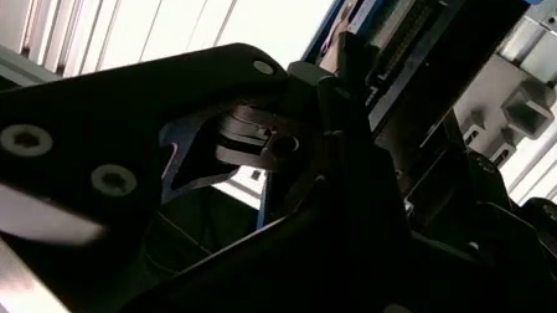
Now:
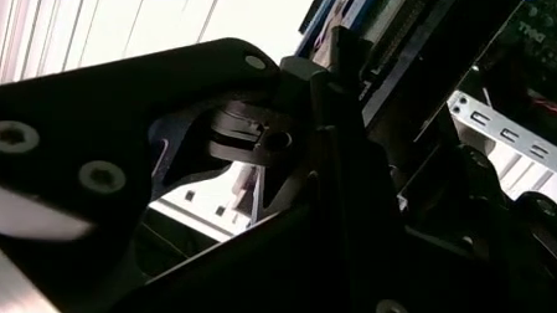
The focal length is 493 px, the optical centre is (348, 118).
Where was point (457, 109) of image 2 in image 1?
[551, 21]
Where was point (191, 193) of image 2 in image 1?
hidden
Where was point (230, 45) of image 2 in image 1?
on the gripper
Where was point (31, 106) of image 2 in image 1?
on the gripper
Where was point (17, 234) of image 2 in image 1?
on the gripper
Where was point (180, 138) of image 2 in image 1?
on the gripper
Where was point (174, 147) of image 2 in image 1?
on the gripper
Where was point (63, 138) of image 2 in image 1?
on the gripper
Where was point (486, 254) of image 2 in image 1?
on the gripper
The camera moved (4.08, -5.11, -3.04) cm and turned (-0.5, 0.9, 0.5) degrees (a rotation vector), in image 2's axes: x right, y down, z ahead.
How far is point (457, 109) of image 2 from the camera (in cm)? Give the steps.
Match in image 1: (551, 21)
Lens distortion: small
Corrected for the turn = (551, 21) rotated by (0.5, -0.9, -0.5) degrees = (541, 15)
Disparity in y = 15 - 109 = -94 px
Pixels from centre = 15 - 118 = -103 px
Depth = (focal length * move down - pixels from centre * move ahead) / disparity = (493 * (-5.11) - (-103) * (-3.04)) / (-94) = (-2519.23 - 313.12) / (-94) = -2832.35 / (-94) = 30.1 cm
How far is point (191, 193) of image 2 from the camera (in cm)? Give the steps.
Match in image 1: hidden, so can't triangulate
Estimated depth ≈ 57.5 cm
